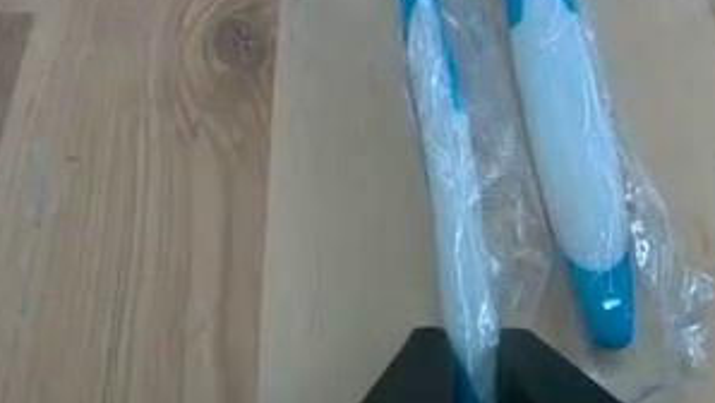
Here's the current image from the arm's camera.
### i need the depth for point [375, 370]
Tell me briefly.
Point [375, 370] has a depth from the camera of 10.3 cm.

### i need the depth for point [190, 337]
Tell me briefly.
Point [190, 337] has a depth from the camera of 10.4 cm.

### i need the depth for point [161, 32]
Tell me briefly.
Point [161, 32] has a depth from the camera of 13.1 cm.

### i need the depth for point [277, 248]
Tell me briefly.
Point [277, 248] has a depth from the camera of 11.2 cm.

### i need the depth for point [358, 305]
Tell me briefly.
Point [358, 305] has a depth from the camera of 10.7 cm.

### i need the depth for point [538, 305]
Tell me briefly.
Point [538, 305] has a depth from the camera of 10.3 cm.

